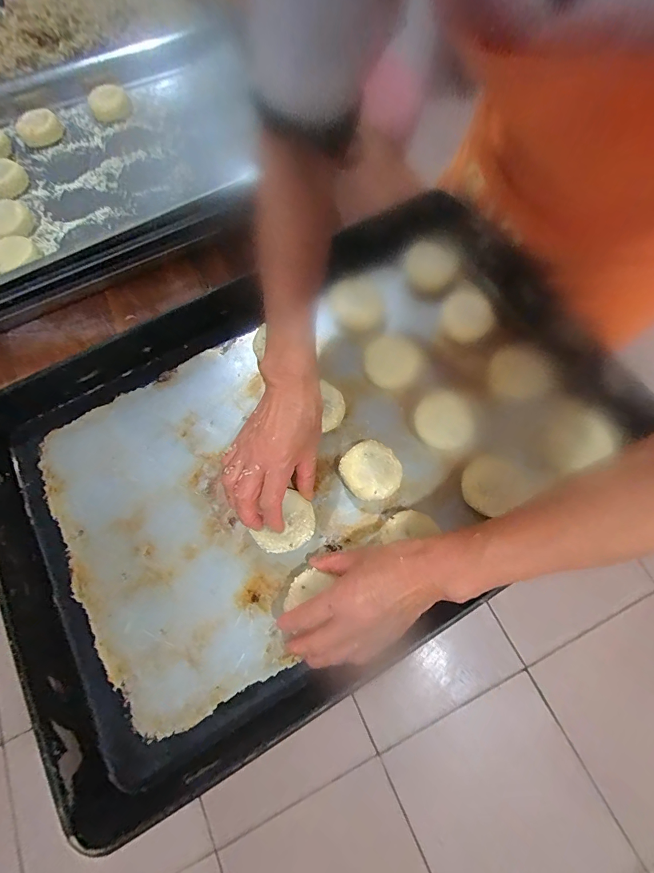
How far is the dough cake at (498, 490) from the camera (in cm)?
37.6
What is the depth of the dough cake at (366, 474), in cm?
38.5
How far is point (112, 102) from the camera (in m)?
0.600
